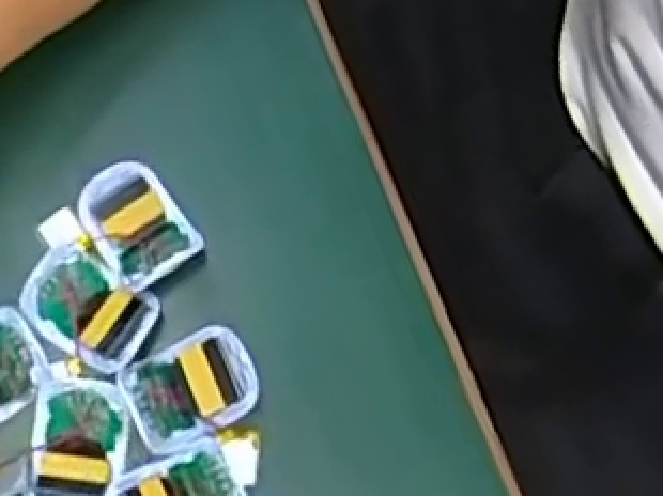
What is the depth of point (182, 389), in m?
0.378
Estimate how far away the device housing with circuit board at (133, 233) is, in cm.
40.1
